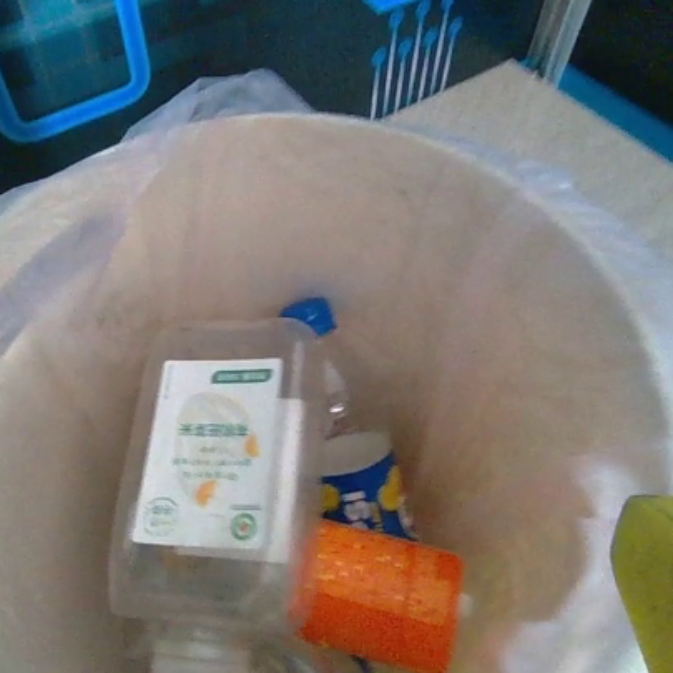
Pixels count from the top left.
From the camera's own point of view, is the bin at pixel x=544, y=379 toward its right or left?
right
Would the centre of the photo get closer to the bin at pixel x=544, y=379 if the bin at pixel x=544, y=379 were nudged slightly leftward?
yes
